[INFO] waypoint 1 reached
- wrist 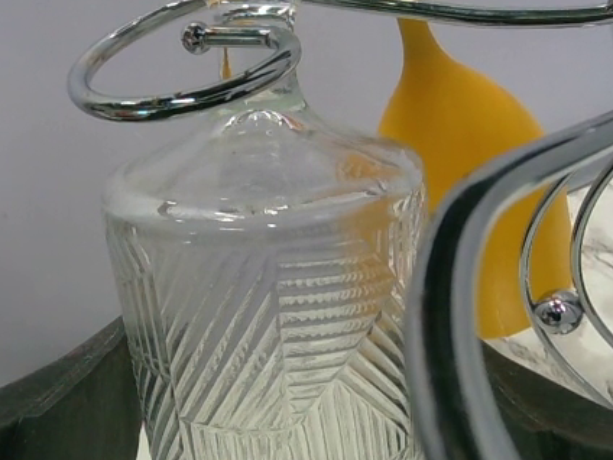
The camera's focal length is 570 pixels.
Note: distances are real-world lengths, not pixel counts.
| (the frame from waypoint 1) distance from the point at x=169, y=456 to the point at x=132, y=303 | 1.3 inches. |
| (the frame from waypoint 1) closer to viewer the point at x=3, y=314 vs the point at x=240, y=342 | The point at x=240, y=342. |
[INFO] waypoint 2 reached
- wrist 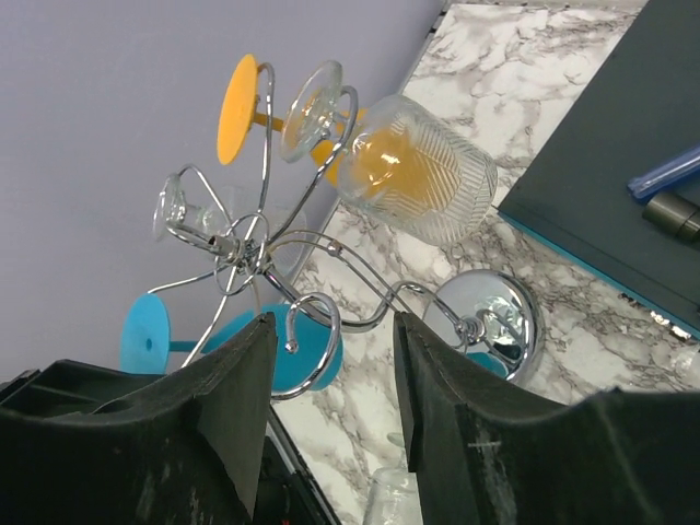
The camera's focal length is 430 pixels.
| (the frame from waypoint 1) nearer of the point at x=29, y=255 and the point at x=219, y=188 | The point at x=219, y=188. |
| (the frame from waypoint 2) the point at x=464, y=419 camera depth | 2.4 inches. |
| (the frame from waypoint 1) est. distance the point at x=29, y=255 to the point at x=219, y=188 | 17.8 inches. |
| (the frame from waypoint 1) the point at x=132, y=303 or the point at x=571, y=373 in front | The point at x=132, y=303. |
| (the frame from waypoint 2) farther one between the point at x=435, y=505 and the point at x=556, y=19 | The point at x=556, y=19. |
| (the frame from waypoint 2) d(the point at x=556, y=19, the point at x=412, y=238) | 12.9 inches. |
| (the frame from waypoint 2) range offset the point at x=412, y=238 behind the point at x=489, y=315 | 5.1 inches. |
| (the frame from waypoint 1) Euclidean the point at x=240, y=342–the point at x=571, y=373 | 13.6 inches. |
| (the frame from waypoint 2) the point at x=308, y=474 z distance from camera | 24.4 inches. |
